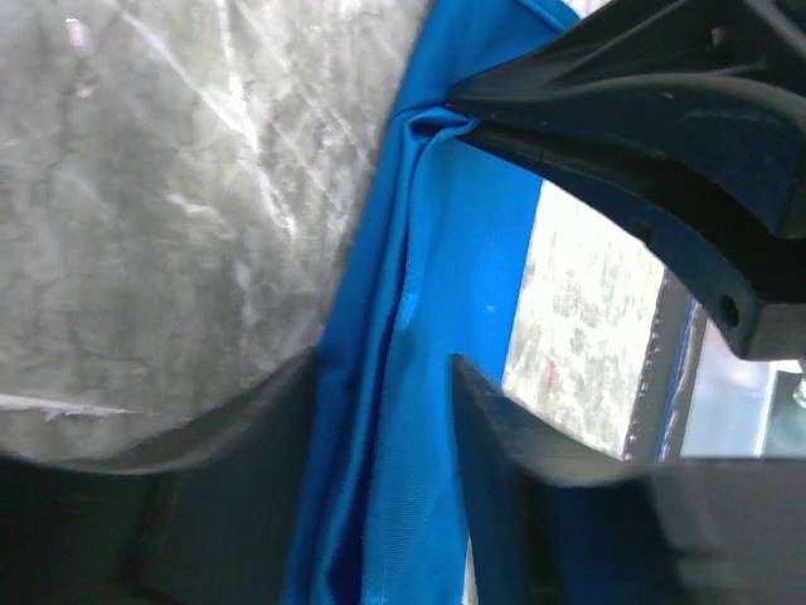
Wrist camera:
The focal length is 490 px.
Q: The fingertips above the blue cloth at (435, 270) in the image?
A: no
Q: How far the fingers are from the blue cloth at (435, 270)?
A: 4.7 centimetres
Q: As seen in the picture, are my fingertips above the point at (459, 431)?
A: yes
